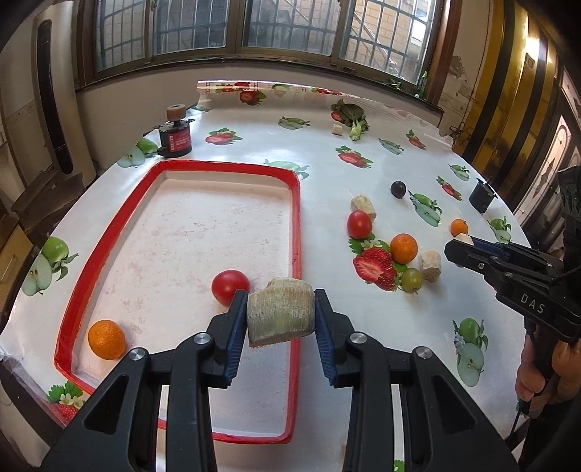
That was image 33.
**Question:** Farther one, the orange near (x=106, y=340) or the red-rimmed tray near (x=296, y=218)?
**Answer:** the red-rimmed tray

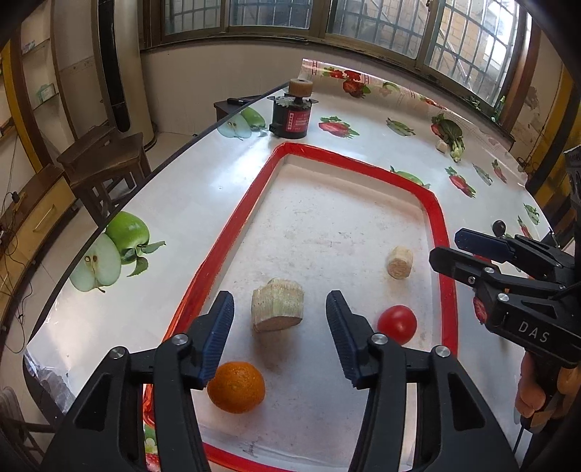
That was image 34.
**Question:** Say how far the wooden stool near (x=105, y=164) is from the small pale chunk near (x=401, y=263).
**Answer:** 1076mm

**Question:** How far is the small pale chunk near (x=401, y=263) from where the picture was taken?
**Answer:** 172mm

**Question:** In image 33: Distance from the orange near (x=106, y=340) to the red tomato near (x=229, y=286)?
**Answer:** 115mm

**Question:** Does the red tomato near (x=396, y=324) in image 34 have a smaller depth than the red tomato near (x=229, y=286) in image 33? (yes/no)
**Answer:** yes

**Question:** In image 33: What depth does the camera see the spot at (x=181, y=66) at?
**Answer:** 1004mm

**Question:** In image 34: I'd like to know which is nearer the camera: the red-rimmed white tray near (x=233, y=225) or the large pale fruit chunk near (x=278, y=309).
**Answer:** the large pale fruit chunk

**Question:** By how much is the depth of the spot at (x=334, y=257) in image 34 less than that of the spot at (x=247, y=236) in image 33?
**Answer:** 50mm

